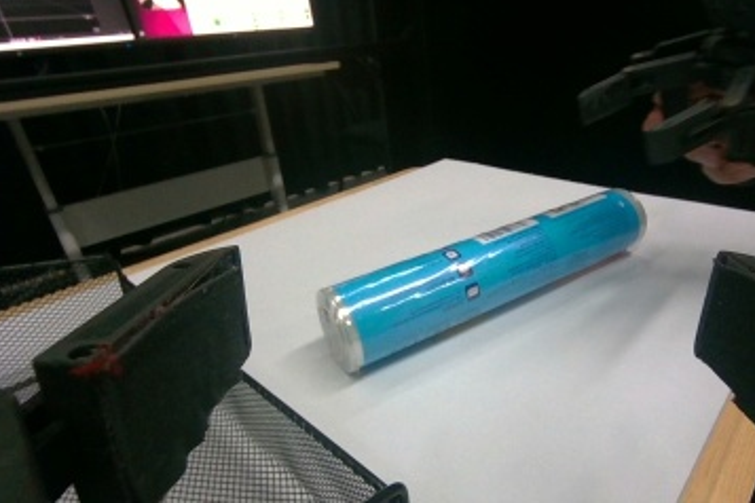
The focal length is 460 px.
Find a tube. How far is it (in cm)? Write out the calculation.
Position in the image: (489, 273)
Opposite edges: (467, 239), (499, 308)
Size in pixels = √((499 − 467)² + (308 − 239)²) = 76 px
Real size ≈ 5.9 cm
Depth = focal length × real size / size in pixels = 460 × 5.9 / 76 = 35.7 cm
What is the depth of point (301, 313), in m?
0.392
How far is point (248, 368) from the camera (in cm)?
33.0
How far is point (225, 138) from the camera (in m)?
2.080
